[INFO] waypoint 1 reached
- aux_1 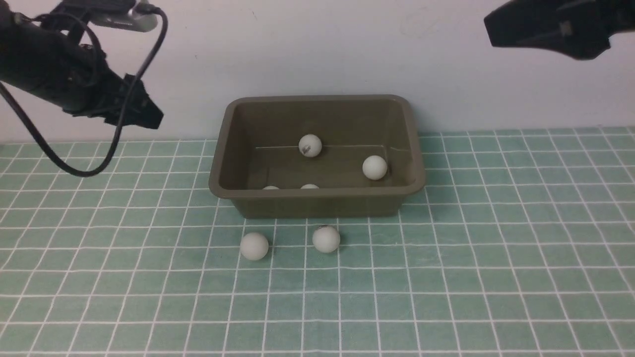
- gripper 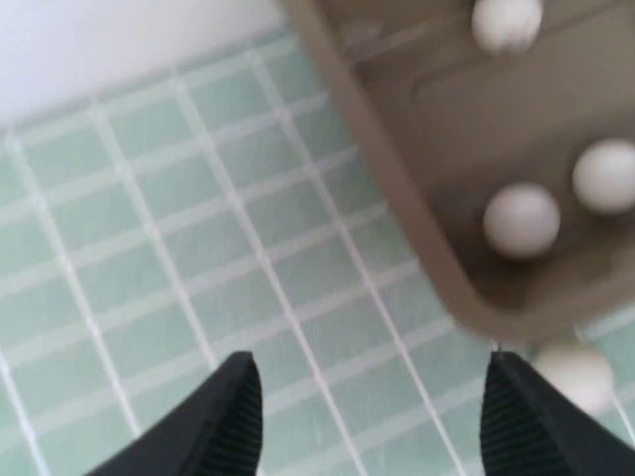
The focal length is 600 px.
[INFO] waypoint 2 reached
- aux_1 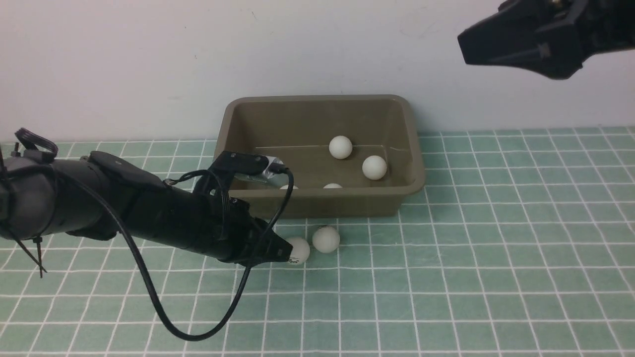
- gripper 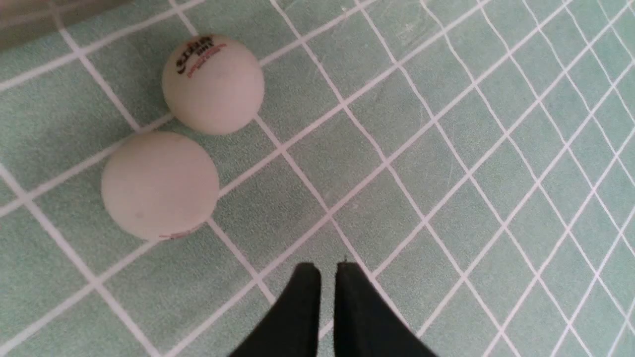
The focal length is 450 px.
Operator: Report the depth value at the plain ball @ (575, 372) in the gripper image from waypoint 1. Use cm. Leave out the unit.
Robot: 28.6
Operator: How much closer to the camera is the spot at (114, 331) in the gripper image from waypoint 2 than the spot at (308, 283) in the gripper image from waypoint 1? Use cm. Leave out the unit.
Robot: 16.3
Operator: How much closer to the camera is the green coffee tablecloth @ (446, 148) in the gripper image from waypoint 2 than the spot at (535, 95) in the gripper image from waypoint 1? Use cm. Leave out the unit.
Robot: 9.3
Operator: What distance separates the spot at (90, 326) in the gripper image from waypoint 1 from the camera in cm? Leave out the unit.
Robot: 32.0
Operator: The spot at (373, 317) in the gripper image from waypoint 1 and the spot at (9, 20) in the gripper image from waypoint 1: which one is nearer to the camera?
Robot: spot at (9, 20) in the gripper image from waypoint 1
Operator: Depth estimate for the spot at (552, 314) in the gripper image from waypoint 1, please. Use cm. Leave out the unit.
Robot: 23.6
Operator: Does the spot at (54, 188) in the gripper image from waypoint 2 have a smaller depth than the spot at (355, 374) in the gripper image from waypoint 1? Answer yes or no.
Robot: Yes
